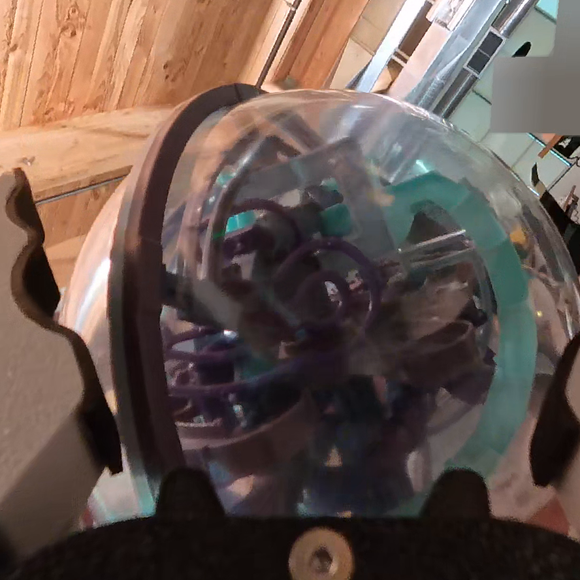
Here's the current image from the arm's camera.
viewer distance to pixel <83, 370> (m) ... 0.08
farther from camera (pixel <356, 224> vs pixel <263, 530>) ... pixel <356, 224>
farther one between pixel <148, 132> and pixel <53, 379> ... pixel <148, 132>
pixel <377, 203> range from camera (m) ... 0.14
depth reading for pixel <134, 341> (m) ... 0.11
